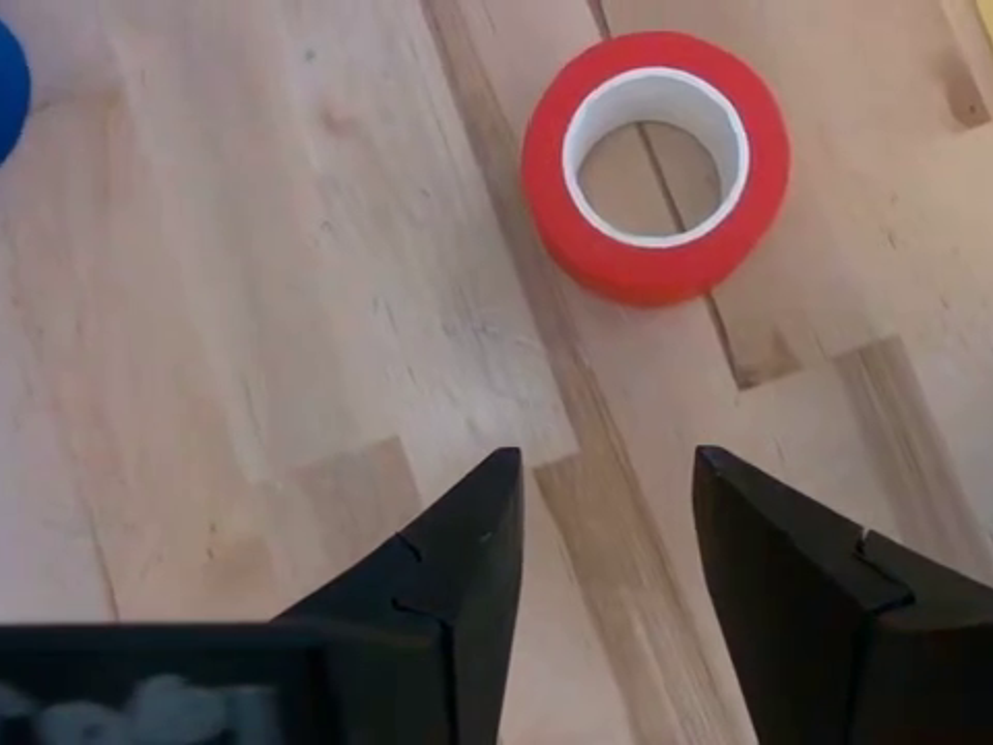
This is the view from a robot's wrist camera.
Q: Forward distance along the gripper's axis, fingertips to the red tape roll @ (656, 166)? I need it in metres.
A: 0.09
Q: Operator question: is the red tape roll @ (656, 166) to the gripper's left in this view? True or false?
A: False
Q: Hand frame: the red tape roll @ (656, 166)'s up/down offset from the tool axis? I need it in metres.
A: 0.04 up
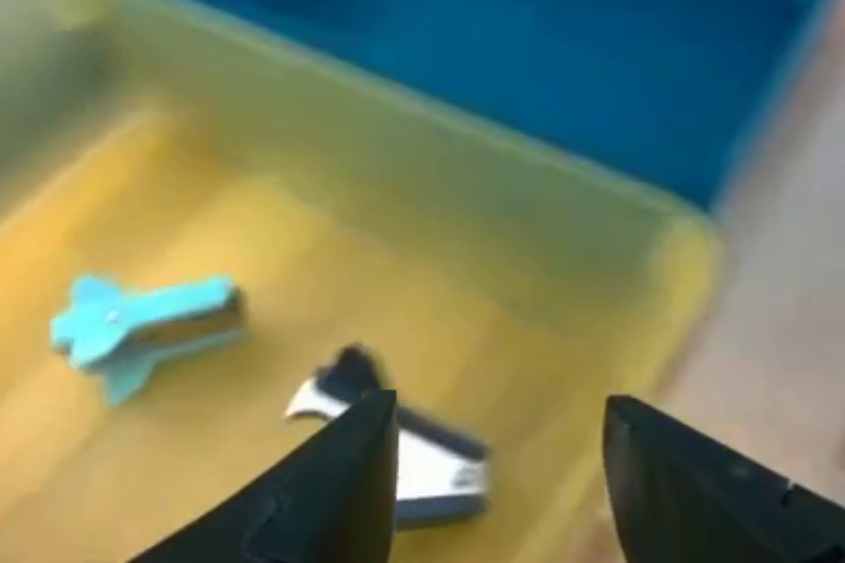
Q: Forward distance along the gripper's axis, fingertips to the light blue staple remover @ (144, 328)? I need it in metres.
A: 0.10
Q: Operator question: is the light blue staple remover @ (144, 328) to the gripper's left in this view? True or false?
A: True
